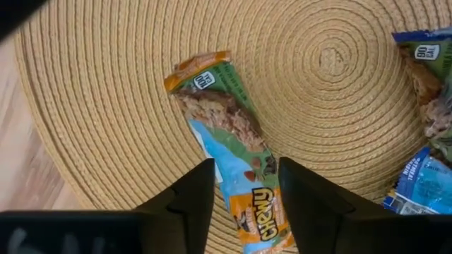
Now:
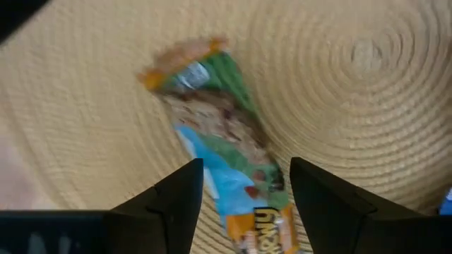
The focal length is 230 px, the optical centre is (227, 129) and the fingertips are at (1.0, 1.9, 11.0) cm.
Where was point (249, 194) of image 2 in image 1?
[248, 177]
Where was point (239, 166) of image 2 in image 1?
[239, 154]
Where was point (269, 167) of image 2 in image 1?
[264, 154]
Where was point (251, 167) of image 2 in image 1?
[249, 155]
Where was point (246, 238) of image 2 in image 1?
[245, 214]
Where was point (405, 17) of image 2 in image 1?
[358, 30]
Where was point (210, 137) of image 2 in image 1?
[216, 130]
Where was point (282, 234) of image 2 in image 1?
[276, 210]
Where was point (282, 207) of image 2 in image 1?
[275, 187]
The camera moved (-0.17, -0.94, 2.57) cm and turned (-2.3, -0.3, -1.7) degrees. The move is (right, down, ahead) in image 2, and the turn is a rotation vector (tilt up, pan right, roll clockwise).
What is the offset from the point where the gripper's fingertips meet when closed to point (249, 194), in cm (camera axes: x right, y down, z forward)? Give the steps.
In image 1: (248, 177)
Lens distortion: small
Corrected for the turn = (248, 177) rotated by (2.3, 0.3, 1.7) degrees = (248, 168)
Disparity in y = 168 − 194 = -26 px
Pixels from centre = 168 − 129 = 39 px
Depth = (focal length × move down − pixels from centre × move ahead) / disparity = (230 × (-0.94) − 39 × 2.57) / (-26) = (-216.2 − 100.23) / (-26) = -316.43 / (-26) = 12.2 cm
Right of the camera = (x − centre x) × depth / focal length = (249 − 227) × 12.2 / 230 = 1.2 cm
Down from the camera = (y − centre y) × depth / focal length = (194 − 129) × 12.2 / 230 = 3.4 cm
From the fingertips = (right, down, depth) − fingertips = (1.2, 3.4, 12.2) − (1.0, 1.9, 11.0) = (0.2, 1.5, 1.2) cm
Between the fingers? no
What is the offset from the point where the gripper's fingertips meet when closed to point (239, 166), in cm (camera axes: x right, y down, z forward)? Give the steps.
In image 1: (239, 154)
Lens distortion: small
Corrected for the turn = (239, 154) rotated by (2.3, 0.3, 1.7) degrees = (240, 145)
Disparity in y = 145 − 166 = -21 px
Pixels from centre = 145 − 129 = 16 px
Depth = (focal length × move down − pixels from centre × move ahead) / disparity = (230 × (-0.94) − 16 × 2.57) / (-21) = (-216.2 − 41.12) / (-21) = -257.32 / (-21) = 12.3 cm
Right of the camera = (x − centre x) × depth / focal length = (239 − 227) × 12.3 / 230 = 0.6 cm
Down from the camera = (y − centre y) × depth / focal length = (166 − 129) × 12.3 / 230 = 2.0 cm
From the fingertips = (right, down, depth) − fingertips = (0.6, 2.0, 12.3) − (1.0, 1.9, 11.0) = (-0.4, 0.1, 1.3) cm
Between the fingers? maybe
